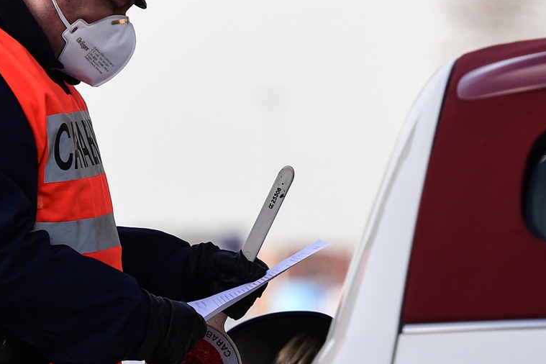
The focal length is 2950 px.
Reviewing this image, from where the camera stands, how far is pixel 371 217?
4777 mm

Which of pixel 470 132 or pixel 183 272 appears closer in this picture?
pixel 470 132

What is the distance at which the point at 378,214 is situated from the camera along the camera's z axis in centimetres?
464

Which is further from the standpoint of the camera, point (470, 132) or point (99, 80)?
point (99, 80)

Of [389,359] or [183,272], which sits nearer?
[389,359]

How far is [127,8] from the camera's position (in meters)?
6.56

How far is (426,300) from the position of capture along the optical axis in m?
4.21

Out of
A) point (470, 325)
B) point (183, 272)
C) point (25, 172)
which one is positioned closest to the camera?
point (470, 325)

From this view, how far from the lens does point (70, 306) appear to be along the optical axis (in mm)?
5439

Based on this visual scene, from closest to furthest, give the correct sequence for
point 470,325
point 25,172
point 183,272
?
point 470,325 → point 25,172 → point 183,272

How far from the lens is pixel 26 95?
5759 millimetres

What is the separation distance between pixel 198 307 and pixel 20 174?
2.07ft

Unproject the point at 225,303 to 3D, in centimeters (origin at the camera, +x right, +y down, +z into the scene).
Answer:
(-10, 25, 614)

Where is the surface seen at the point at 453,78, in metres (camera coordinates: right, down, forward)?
(0.29, -0.17, 4.80)

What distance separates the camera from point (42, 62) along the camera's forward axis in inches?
247

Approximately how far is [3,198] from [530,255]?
149 cm

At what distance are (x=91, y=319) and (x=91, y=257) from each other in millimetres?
243

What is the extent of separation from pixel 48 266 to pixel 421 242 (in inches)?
49.8

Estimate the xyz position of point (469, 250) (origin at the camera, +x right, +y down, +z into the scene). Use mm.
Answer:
(284, 100, 4257)

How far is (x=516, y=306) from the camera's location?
4.12 m

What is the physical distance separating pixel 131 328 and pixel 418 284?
4.55 feet

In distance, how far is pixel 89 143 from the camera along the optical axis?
20.5ft

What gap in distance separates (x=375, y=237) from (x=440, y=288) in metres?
0.34
